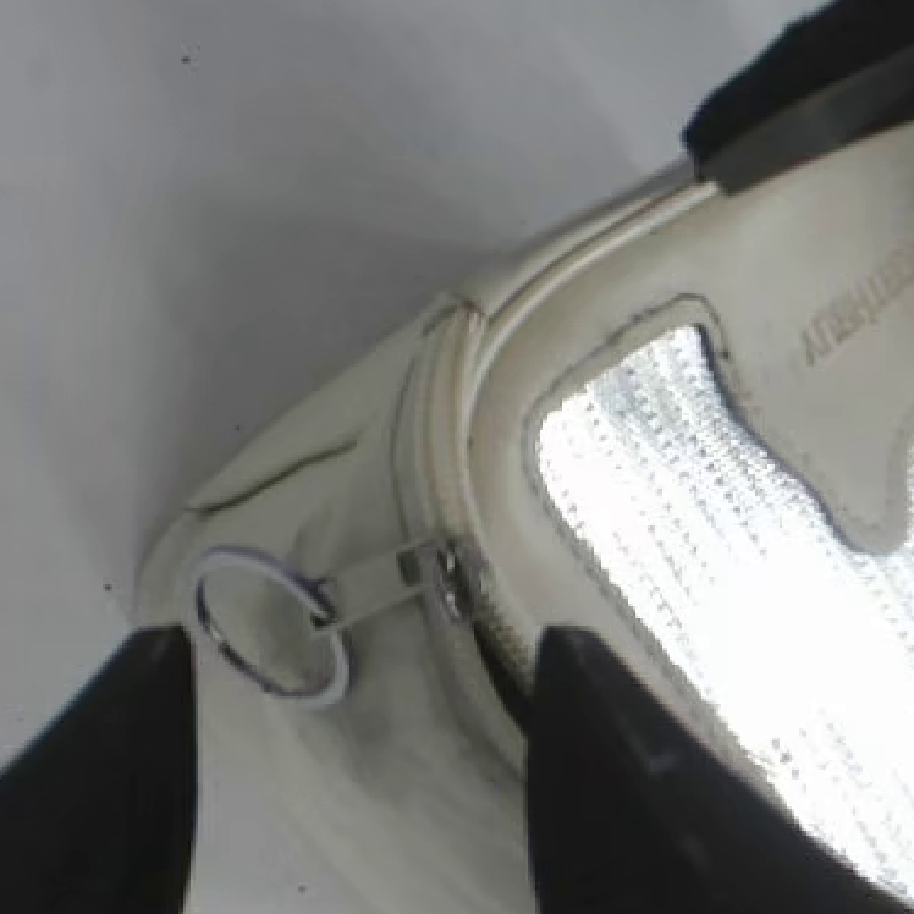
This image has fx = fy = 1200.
What's the spacing between the jaw tips and the zipper near (411, 580)?
=> 0.04 metres
